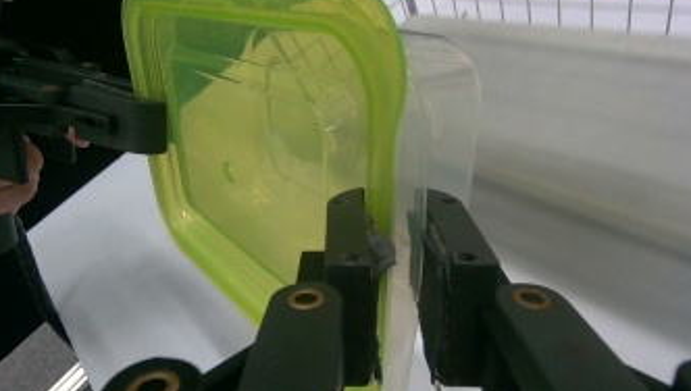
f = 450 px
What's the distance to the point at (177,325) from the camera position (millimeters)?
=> Approx. 328 millimeters
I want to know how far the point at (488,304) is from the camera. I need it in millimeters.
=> Approx. 74 millimeters
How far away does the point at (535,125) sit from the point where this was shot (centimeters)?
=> Approx. 29.9 centimeters
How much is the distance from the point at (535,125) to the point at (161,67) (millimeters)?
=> Approx. 232 millimeters
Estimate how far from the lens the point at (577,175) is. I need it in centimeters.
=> Approx. 26.3 centimeters
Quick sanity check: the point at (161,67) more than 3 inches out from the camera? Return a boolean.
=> True
